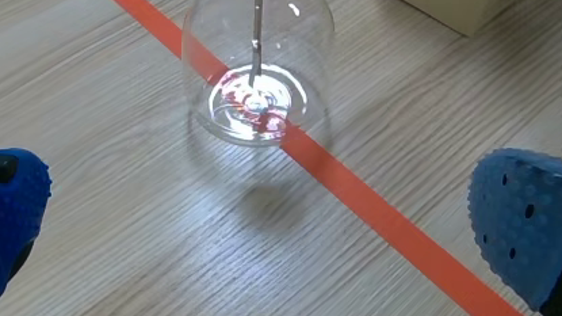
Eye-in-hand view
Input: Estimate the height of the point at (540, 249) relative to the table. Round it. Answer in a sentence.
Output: It's 19 centimetres up.
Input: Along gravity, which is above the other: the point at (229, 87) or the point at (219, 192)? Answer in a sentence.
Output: The point at (229, 87) is higher.
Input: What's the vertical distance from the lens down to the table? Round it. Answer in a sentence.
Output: The camera is at 28 centimetres.
